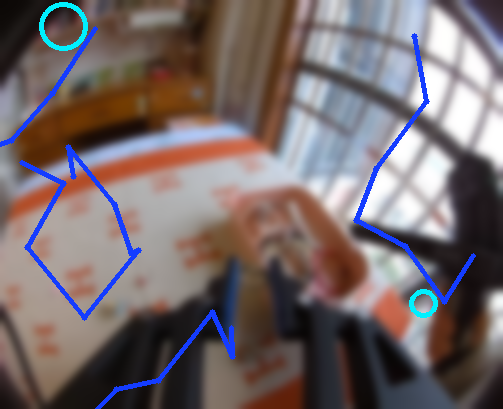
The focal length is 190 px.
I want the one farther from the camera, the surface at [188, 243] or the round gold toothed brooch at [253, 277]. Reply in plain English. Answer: The surface at [188, 243] is further away.
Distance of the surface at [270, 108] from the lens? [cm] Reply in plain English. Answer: It's roughly 76.5 centimetres from the lens.
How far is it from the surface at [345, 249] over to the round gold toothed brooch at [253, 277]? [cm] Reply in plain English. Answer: Looks like 17.5 centimetres.
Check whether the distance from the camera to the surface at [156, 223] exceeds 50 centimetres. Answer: Nope.
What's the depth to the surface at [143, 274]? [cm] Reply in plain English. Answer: It's roughly 19.9 centimetres from the lens.
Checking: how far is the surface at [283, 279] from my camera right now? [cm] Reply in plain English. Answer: Somewhere near 9.5 centimetres.
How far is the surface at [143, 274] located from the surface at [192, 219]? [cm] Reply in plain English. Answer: Just about 10.6 centimetres.
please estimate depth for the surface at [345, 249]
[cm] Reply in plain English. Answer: Somewhere near 24.0 centimetres.
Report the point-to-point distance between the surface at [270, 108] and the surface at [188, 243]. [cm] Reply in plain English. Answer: Close to 74.6 centimetres.
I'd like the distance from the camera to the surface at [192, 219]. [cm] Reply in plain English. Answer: I'd say 27.0 centimetres.
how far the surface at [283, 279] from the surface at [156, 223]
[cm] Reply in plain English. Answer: That's roughly 21.8 centimetres.
